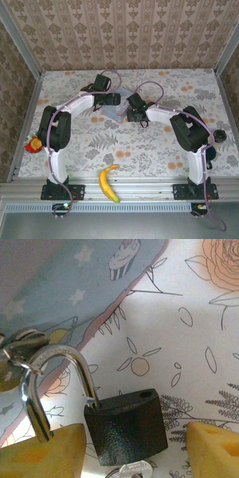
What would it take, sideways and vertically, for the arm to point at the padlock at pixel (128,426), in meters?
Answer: left by 0.004 m and up by 0.011 m
